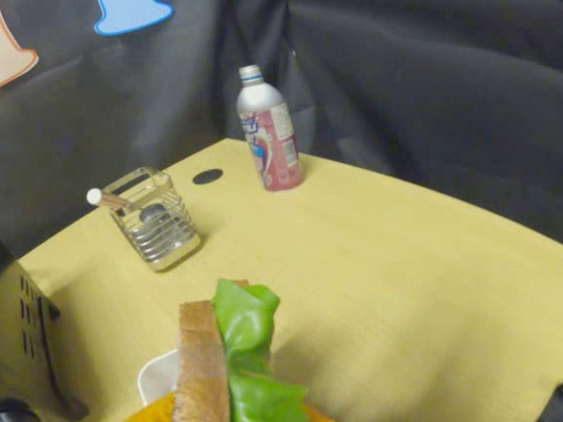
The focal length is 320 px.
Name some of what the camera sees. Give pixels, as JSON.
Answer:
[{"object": "wire holder", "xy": [156, 221]}, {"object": "sandwich", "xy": [225, 392]}]

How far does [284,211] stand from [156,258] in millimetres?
169

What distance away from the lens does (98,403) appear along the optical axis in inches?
7.30

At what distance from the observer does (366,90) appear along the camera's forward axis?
718mm

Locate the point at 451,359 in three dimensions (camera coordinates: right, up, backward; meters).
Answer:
(0.135, -0.118, -0.195)

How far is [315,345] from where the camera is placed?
226 mm

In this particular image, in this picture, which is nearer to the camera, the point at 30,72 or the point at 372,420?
the point at 372,420

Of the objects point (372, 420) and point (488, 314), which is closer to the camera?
point (372, 420)

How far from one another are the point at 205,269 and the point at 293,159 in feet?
0.66

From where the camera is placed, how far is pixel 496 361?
182 mm

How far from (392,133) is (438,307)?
2.012 ft

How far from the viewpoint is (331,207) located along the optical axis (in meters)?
0.40

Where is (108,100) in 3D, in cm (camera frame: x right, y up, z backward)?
(-31.7, 26.4, -53.0)

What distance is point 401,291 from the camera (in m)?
0.26

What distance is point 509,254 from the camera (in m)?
0.28

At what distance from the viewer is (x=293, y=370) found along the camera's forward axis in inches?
8.20

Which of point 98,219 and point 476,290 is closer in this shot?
point 476,290

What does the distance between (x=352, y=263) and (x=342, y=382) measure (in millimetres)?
137
